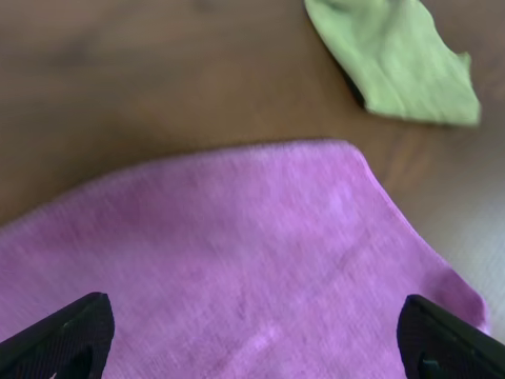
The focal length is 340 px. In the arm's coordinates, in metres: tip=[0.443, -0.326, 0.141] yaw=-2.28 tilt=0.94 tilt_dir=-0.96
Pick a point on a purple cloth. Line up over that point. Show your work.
Purple cloth: pixel (254, 253)
Where the gripper would land: (179, 332)
Gap right in the image: about 0.049 m
Gap up in the image: about 0.057 m
Image right, in the arm's axes = (cos(yaw), sin(yaw)) = (cos(-2.28), sin(-2.28)) = (-0.651, -0.759)
Image up, in the arm's axes = (-sin(yaw), cos(yaw)) = (0.759, -0.651)
Move = gap right * image right + gap up * image up = 0.049 * (-0.651, -0.759) + 0.057 * (0.759, -0.651) = (0.011, -0.074) m
Target = tip + move = (0.443, -0.326) + (0.011, -0.074) = (0.454, -0.400) m
Length of the move = sqrt(0.011^2 + (-0.074)^2) = 0.075 m
Already lined up (within 0.02 m)? 0.075 >= 0.02, so no
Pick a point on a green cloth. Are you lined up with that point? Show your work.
Green cloth: pixel (410, 75)
Where the gripper would land: (179, 332)
Gap right in the image: about 0.207 m
Gap up in the image: about 0.247 m
Image right, in the arm's axes = (cos(yaw), sin(yaw)) = (cos(-2.28), sin(-2.28)) = (-0.651, -0.759)
Image up, in the arm's axes = (-sin(yaw), cos(yaw)) = (0.759, -0.651)
Move = gap right * image right + gap up * image up = 0.207 * (-0.651, -0.759) + 0.247 * (0.759, -0.651) = (0.053, -0.318) m
Target = tip + move = (0.443, -0.326) + (0.053, -0.318) = (0.496, -0.644) m
Length of the move = sqrt(0.053^2 + (-0.318)^2) = 0.322 m
Lined up (within 0.02 m)? 0.322 >= 0.02, so no
